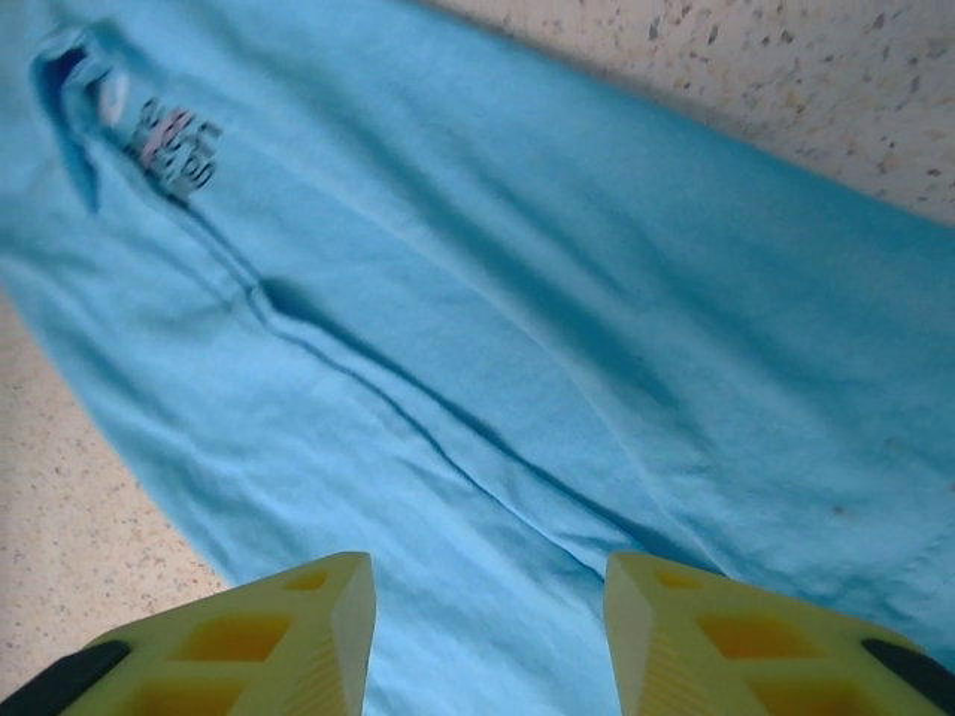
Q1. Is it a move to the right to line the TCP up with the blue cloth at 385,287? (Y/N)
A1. N

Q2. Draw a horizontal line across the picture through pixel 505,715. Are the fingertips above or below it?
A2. above

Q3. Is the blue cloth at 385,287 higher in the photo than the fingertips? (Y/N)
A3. Y

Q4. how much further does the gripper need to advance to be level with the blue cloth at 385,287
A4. 12.7 cm

